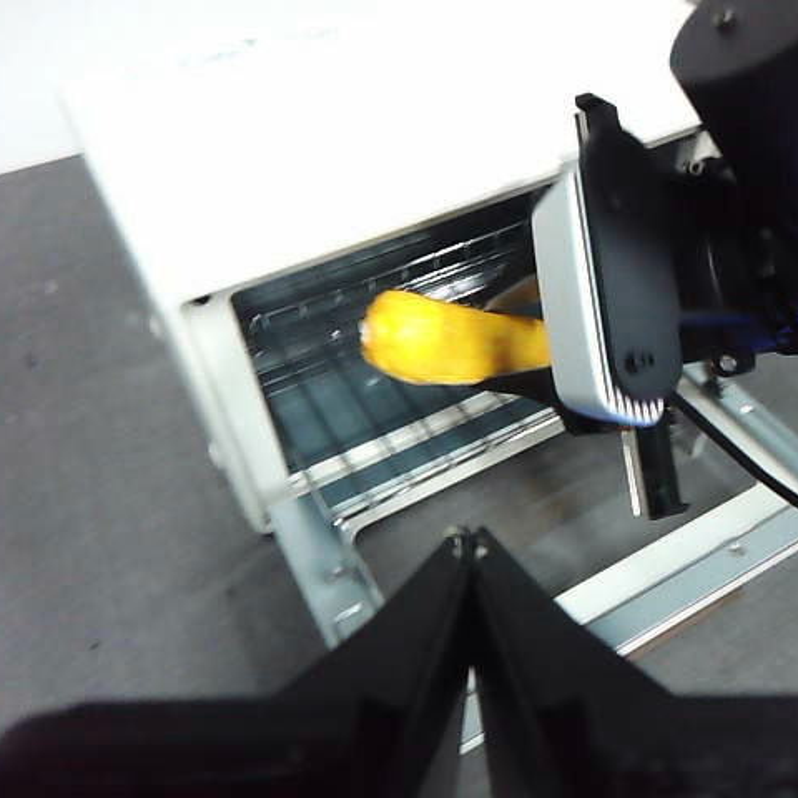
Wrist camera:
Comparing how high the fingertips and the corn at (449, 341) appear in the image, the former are lower.
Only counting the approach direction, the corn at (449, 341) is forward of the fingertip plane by 16.1 cm.
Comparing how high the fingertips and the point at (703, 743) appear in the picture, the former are higher.
